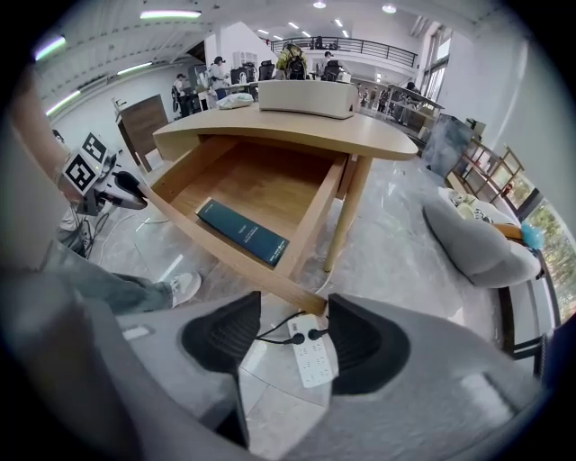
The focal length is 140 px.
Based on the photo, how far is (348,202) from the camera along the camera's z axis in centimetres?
29.8

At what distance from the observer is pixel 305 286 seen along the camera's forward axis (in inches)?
18.75

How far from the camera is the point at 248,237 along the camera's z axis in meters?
0.193

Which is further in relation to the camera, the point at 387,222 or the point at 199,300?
the point at 387,222

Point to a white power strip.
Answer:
(312, 356)

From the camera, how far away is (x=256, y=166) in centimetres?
31.1

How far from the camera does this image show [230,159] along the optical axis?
0.332 meters

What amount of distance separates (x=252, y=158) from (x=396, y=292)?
28.03 inches

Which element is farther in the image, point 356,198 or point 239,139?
point 239,139

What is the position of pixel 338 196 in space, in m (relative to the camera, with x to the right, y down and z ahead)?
(0.101, -0.066, 0.281)

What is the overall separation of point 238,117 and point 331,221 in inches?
22.45

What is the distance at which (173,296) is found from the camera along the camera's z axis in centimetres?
35.9

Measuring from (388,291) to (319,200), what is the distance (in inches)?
21.58

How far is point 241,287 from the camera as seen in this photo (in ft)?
1.532

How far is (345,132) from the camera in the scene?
0.191m

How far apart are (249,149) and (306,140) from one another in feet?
0.817

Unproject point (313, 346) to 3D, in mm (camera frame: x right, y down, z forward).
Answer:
(66, 356, 331)

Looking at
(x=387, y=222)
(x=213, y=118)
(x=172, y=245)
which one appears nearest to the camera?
(x=213, y=118)
